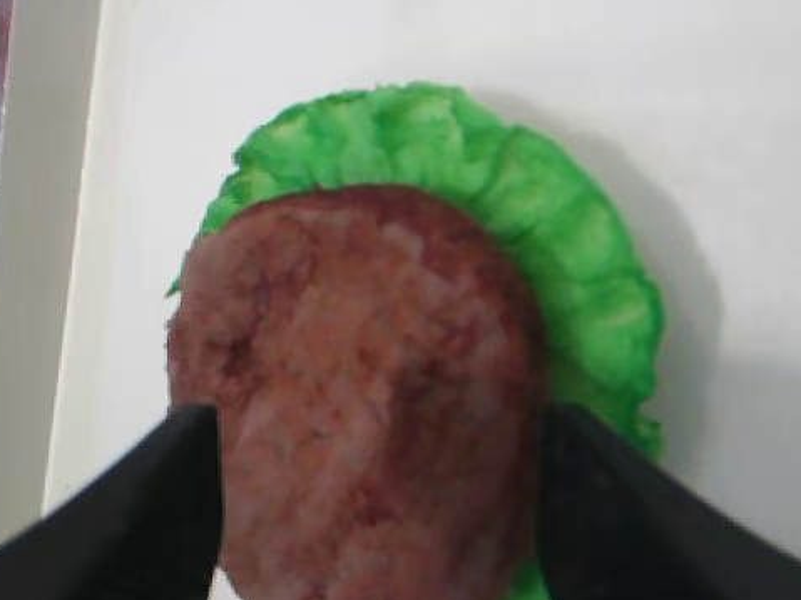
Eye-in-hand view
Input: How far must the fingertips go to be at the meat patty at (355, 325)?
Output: approx 3.4 centimetres
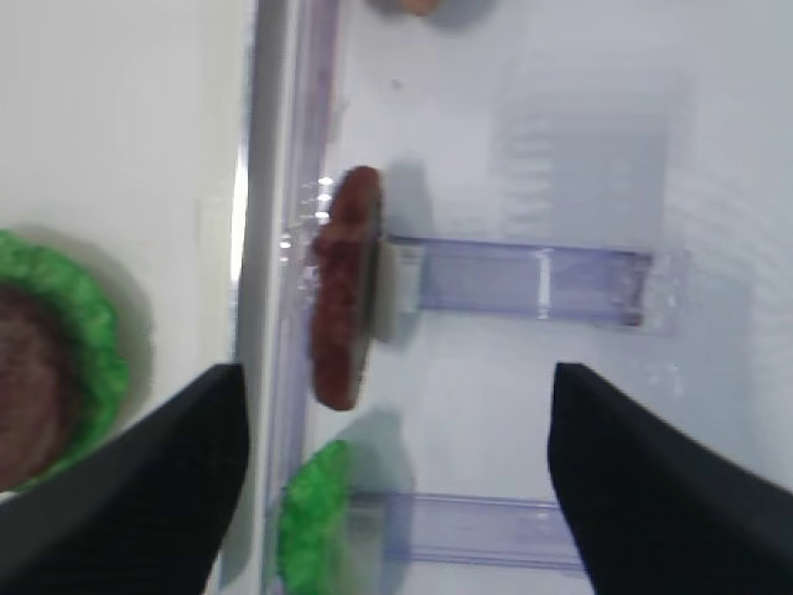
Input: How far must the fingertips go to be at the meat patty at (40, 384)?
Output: approx 19.5 centimetres
